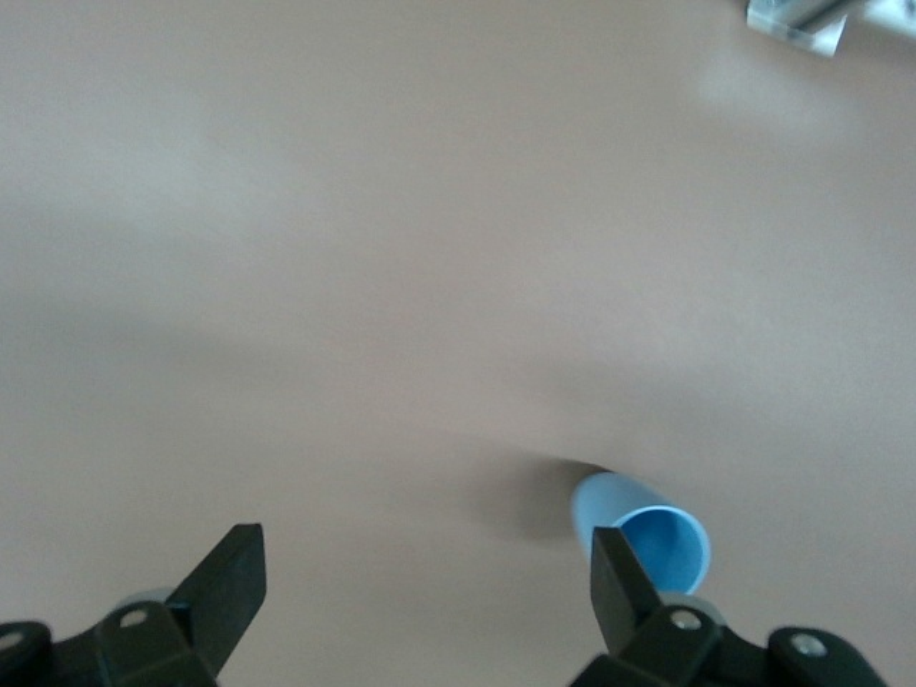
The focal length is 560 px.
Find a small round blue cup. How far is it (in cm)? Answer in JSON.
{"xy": [669, 540], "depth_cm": 40.8}
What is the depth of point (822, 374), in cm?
46.4
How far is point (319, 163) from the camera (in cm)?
41.9
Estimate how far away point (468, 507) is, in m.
0.461
